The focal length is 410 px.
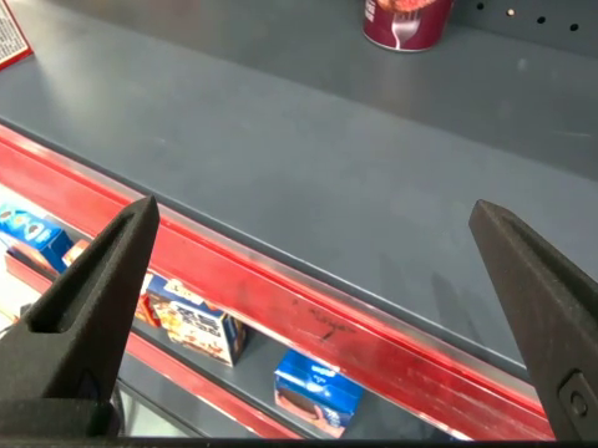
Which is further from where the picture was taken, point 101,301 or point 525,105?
point 525,105

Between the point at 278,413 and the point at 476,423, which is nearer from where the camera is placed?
the point at 476,423

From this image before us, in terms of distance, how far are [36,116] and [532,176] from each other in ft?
1.024

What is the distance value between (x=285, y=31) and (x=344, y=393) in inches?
14.02

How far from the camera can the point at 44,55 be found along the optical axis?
0.309m

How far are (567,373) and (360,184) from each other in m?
0.158

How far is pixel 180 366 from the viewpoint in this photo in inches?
22.75

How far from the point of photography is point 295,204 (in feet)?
0.721

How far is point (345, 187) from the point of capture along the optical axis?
0.227m

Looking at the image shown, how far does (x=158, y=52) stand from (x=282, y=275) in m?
0.220

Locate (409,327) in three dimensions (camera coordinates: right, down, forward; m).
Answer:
(0.048, 0.045, 0.178)

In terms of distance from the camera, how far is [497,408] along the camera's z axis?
0.170 m

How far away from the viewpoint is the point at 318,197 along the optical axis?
0.223 m

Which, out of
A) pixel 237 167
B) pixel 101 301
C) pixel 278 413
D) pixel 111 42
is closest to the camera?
pixel 101 301

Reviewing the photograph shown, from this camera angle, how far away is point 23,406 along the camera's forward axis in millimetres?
58

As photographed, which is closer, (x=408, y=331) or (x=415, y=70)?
(x=408, y=331)

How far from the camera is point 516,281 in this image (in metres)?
0.099

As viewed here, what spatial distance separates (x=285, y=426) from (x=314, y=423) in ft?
0.161

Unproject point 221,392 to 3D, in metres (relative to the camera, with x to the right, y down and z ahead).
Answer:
(-0.108, 0.234, 0.558)

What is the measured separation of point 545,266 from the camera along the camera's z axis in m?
0.093

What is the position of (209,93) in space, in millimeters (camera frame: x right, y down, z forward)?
(-62, -91, 280)

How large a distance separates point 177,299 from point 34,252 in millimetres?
243

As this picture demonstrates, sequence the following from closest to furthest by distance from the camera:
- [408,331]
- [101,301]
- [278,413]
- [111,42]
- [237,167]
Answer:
[101,301]
[408,331]
[237,167]
[111,42]
[278,413]
